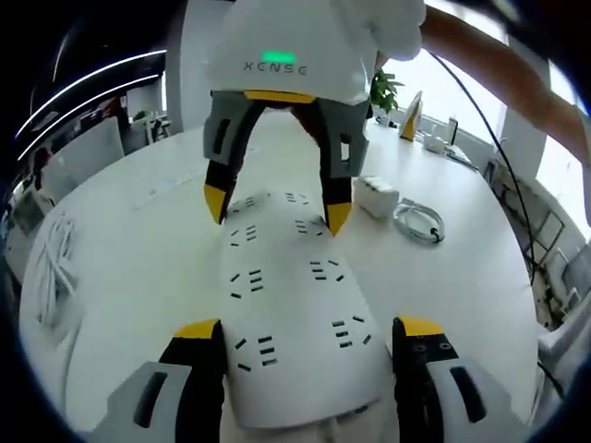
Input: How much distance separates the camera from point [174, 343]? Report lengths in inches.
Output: Close to 2.6 in.
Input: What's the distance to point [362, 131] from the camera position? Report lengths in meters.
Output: The depth is 0.112 m.
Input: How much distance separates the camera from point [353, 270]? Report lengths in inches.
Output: 6.3 in.
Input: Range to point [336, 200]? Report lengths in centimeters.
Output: About 14.7 cm from the camera.
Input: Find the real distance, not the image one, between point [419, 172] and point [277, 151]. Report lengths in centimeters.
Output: 32.6 cm or so.
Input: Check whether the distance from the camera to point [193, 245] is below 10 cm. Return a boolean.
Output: false
